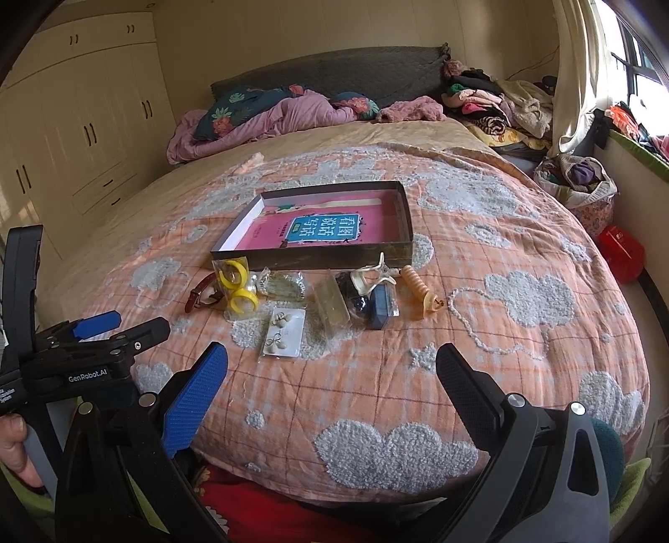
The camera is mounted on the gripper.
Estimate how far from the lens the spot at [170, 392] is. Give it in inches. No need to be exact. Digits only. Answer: 3
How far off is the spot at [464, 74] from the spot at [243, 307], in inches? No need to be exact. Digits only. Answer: 85
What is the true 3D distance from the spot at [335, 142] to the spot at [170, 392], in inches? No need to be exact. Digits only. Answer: 44
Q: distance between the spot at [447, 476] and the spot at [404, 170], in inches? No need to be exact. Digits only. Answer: 26
